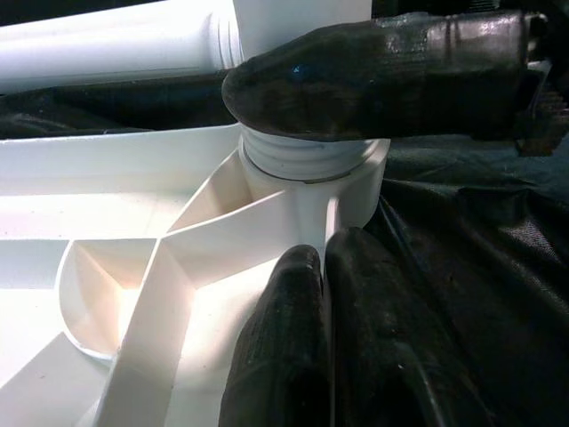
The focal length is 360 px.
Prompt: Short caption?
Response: Gripper at a white ribbed part

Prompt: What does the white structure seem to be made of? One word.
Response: Plastic

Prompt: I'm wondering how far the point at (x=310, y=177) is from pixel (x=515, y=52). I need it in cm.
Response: 6.7 centimeters

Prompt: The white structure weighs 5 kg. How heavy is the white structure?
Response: The white structure weighs 5 kg.

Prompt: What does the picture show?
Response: Black gripper fingers are around part of a white ribbed structure with a white post set in a round socket, with black sheeting nearby.

